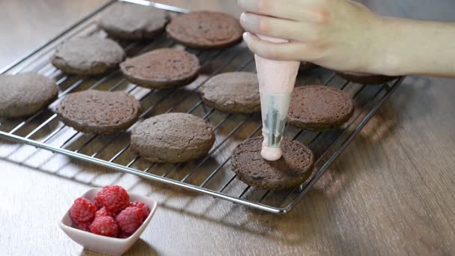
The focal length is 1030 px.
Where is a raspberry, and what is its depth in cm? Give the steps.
Location: (104, 227)
Endpoints: (90, 224), (117, 229)
Apparent size = √((117 − 90)² + (229 − 224)²) = 27 px
Real size ≈ 2.3 cm
Distance = focal length × real size ÷ apparent size = 1030 × 2.3 ÷ 27 = 87.7 cm
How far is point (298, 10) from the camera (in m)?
0.782
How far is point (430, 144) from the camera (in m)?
1.010
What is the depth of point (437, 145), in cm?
100.7
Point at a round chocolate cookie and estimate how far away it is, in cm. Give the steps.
Location: (172, 138)
Endpoints: (131, 140), (214, 136)
Apparent size = √((214 − 131)² + (140 − 136)²) = 83 px
Real size ≈ 7.9 cm
Distance = focal length × real size ÷ apparent size = 1030 × 7.9 ÷ 83 = 98.0 cm
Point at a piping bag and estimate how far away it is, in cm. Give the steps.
Location: (274, 99)
Endpoints: (272, 160), (277, 39)
Apparent size = √((277 − 272)² + (160 − 39)²) = 121 px
Real size ≈ 9.8 cm
Distance = focal length × real size ÷ apparent size = 1030 × 9.8 ÷ 121 = 83.4 cm
